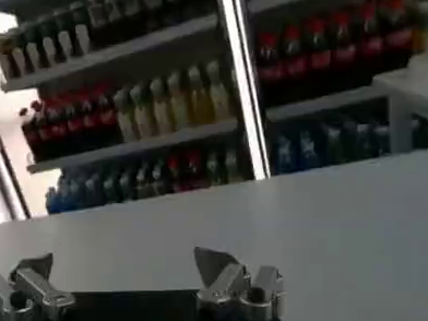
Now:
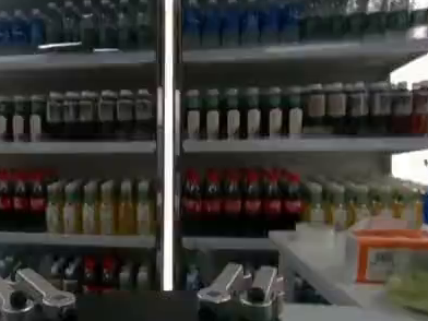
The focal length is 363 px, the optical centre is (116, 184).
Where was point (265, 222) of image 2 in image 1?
[366, 66]
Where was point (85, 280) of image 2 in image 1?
[173, 178]
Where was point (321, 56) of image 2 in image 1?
out of view
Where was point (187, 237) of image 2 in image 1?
[272, 109]
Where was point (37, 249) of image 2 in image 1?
[119, 160]
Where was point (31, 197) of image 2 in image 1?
[99, 112]
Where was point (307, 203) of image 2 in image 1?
[419, 29]
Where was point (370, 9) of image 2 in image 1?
out of view
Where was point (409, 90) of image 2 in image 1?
out of view
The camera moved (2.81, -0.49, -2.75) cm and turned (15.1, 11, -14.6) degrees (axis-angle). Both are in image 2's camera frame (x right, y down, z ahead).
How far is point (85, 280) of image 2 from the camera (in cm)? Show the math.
Same point in image 1: (173, 178)
Lens distortion: small
With the camera's turn undone = (173, 178) rotated by (-15.1, -11, 14.6) degrees = (91, 280)
Parallax in x = 91 - 85 = 6 px, too small to triangulate
Depth by eye ≈ 140.7 cm
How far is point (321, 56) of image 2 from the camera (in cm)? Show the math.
Same point in image 1: out of view, so can't triangulate
Depth by eye ≈ 130.8 cm
